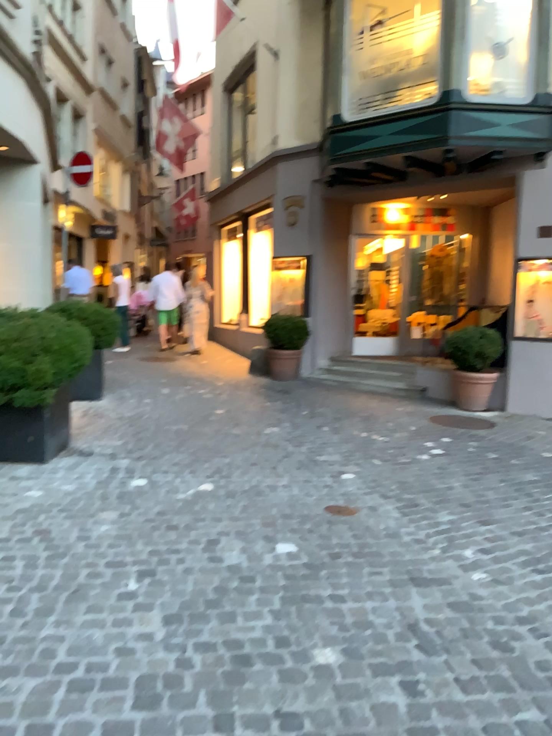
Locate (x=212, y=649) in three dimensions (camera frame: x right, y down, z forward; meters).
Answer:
(-0.23, 1.07, 2.26)

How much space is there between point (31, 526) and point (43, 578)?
617mm

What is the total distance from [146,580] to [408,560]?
4.28 feet

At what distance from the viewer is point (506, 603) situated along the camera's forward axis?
2691mm

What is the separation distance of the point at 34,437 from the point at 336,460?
91.8 inches

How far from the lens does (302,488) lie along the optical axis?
4195 millimetres

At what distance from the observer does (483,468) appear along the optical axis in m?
4.92

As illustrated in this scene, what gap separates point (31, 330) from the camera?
4504 millimetres

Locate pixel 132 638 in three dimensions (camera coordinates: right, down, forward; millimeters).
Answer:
(-536, 1047, 2311)

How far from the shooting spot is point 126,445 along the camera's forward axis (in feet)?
16.3

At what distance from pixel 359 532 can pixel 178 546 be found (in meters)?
1.03

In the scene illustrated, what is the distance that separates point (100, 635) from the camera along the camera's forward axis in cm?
232

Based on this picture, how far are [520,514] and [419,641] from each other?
181 cm

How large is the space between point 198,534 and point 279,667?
1224 millimetres

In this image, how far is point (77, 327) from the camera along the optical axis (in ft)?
15.5

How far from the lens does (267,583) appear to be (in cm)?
280

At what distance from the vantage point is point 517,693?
209cm

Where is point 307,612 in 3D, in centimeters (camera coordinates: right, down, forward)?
(14, 105, 256)
